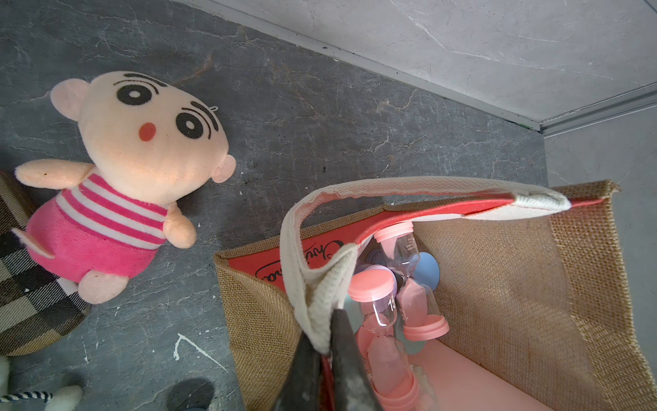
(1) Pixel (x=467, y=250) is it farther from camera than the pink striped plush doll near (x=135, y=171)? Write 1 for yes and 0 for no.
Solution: 1
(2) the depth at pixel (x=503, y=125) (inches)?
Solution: 20.4 inches.
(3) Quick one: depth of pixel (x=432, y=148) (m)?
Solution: 0.425 meters.
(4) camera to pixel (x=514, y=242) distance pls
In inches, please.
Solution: 7.1 inches.
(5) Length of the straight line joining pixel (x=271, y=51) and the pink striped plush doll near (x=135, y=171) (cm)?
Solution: 23.5 centimeters.
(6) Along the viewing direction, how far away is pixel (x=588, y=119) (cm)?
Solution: 53.1 centimeters.
